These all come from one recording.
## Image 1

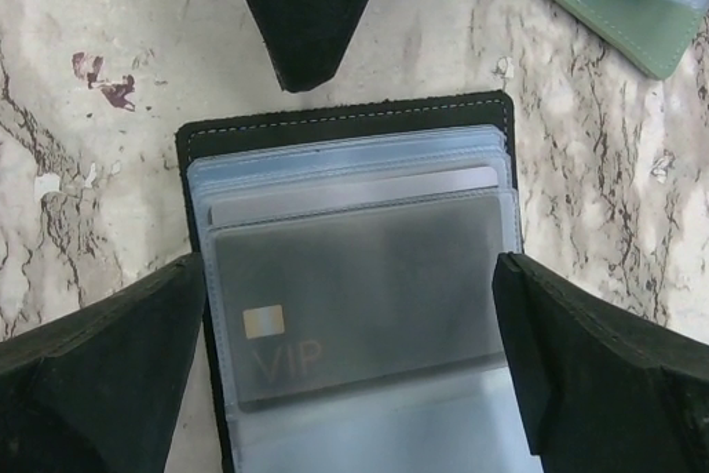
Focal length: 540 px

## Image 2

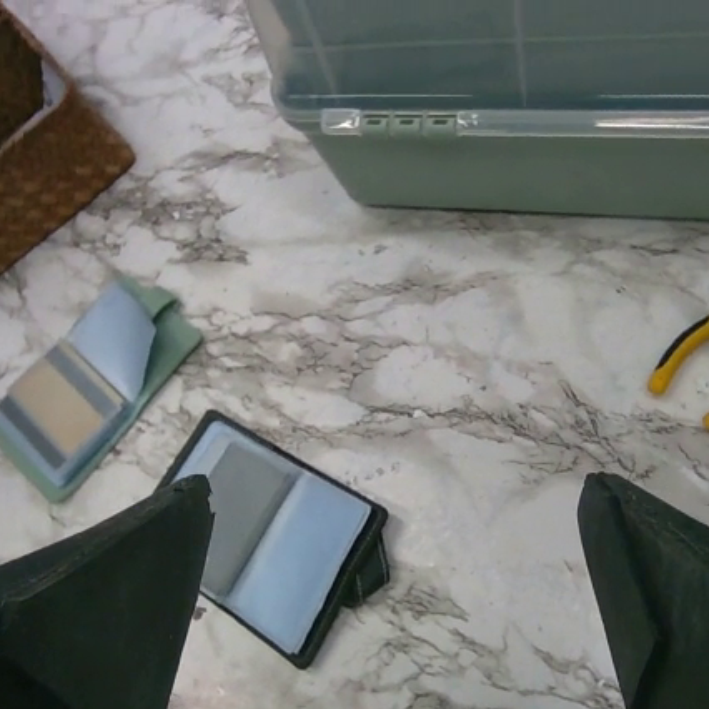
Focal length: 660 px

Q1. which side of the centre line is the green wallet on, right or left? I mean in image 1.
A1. Right

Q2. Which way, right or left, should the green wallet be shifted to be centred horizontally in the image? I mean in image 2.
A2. Right

